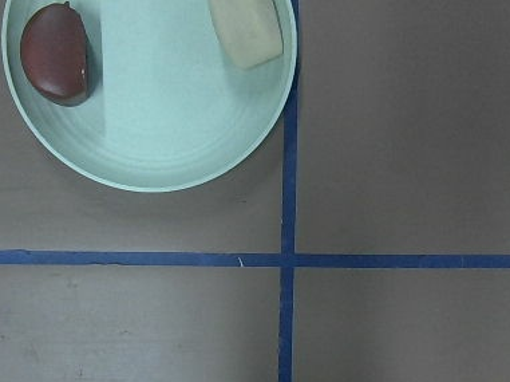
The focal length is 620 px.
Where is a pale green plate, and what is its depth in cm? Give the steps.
Position in the image: (169, 117)
Edges: (6, 74), (293, 74)
Apparent span = 293 - 6 = 287 px
Physical span ≈ 19.4 cm
Depth = focal length × physical span / apparent span = 620 × 19.4 / 287 = 41.9 cm
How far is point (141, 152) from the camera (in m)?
0.44
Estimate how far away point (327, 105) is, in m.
0.45
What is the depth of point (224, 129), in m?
0.44
